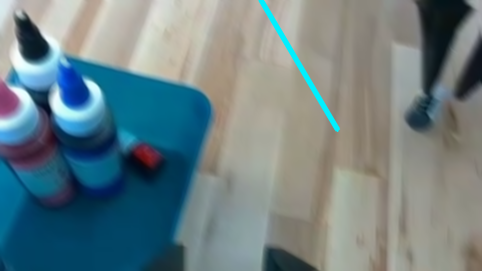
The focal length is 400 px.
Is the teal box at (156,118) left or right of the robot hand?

left

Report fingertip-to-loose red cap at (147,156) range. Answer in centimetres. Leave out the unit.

18.4

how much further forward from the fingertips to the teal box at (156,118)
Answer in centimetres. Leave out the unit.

17.8

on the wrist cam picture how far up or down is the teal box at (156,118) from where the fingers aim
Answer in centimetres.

1.2 up

